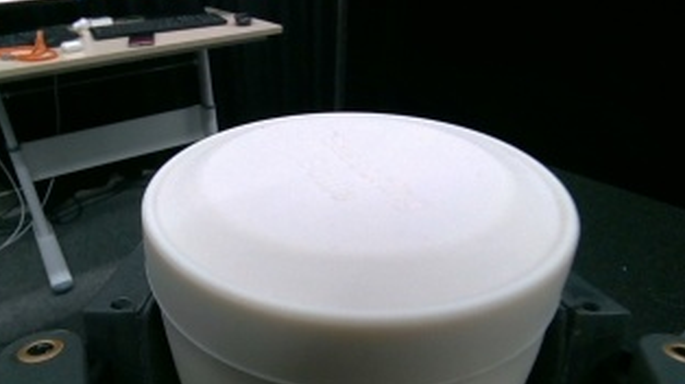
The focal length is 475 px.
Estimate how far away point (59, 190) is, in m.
2.026
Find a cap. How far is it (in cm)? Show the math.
Position in the image: (352, 258)
Opposite edges: (147, 253), (572, 253)
Apparent size = 572 − 147 = 425 px
True size ≈ 5.6 cm
Distance from the camera = focal length × true size ÷ apparent size = 475 × 5.6 ÷ 425 = 6.3 cm
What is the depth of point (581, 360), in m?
0.073
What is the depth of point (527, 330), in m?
0.059
